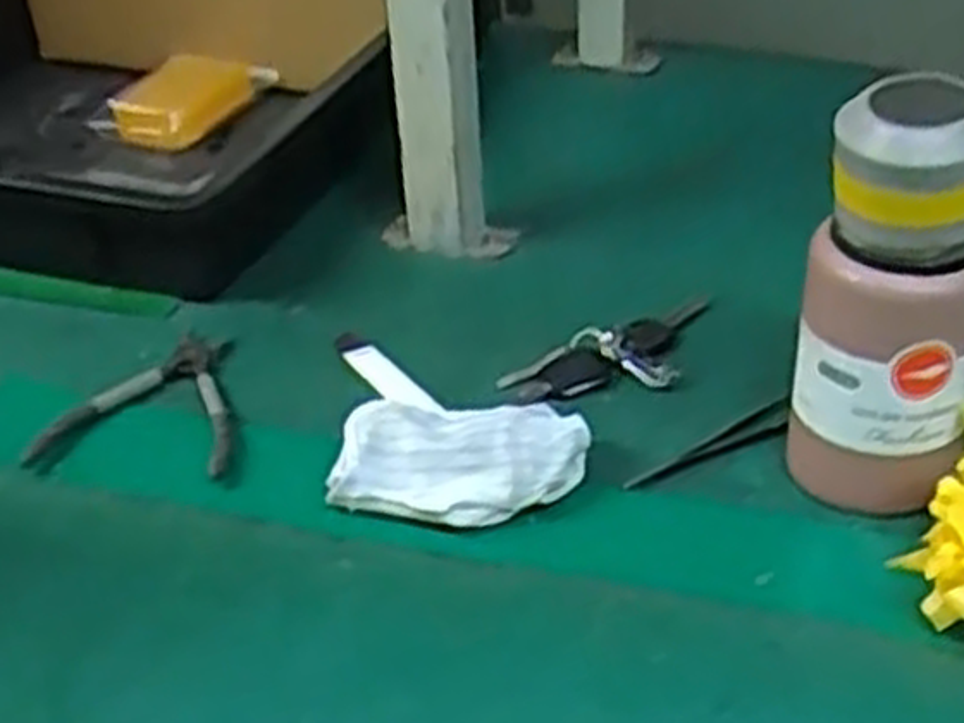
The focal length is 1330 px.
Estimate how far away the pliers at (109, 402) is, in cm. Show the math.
Edge pixels: (20, 458), (233, 456)
True size parallel to the image plane ≈ 11.8 cm
Size in pixels = √((233 - 20)² + (458 - 456)²) = 213 px
Distance from the camera = focal length × true size / size in pixels = 1330 × 11.8 / 213 = 73.7 cm
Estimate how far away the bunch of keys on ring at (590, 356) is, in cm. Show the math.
Edge pixels: (496, 388), (709, 303)
True size parallel to the image plane ≈ 13.5 cm
Size in pixels = √((709 - 496)² + (388 - 303)²) = 229 px
Distance from the camera = focal length × true size / size in pixels = 1330 × 13.5 / 229 = 78.4 cm
